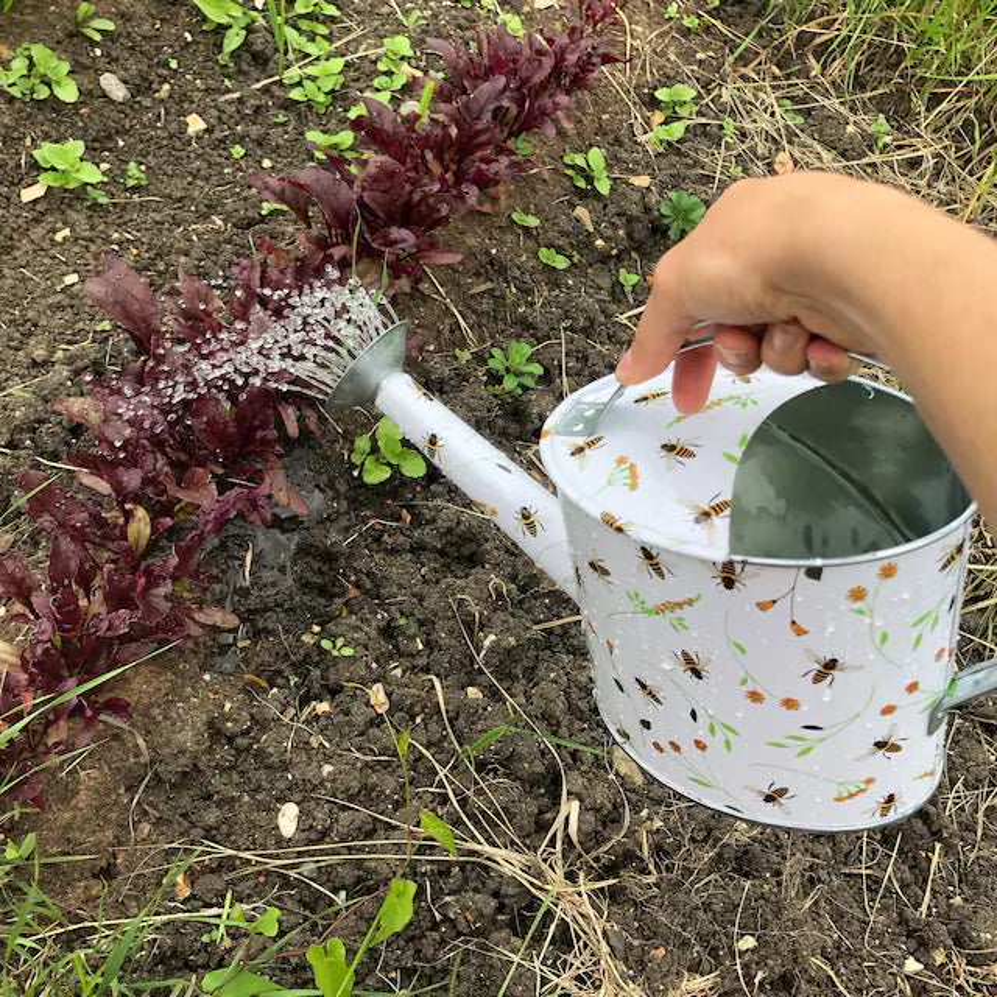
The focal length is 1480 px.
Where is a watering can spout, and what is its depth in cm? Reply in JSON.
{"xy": [483, 475], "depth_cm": 73.5}
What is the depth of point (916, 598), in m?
0.584
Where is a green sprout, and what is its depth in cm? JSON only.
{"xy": [385, 454], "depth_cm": 94.1}
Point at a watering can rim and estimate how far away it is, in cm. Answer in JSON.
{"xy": [704, 549], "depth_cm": 56.6}
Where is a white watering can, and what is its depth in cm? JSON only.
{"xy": [737, 575], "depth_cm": 56.9}
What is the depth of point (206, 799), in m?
0.828
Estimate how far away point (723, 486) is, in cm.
57.8
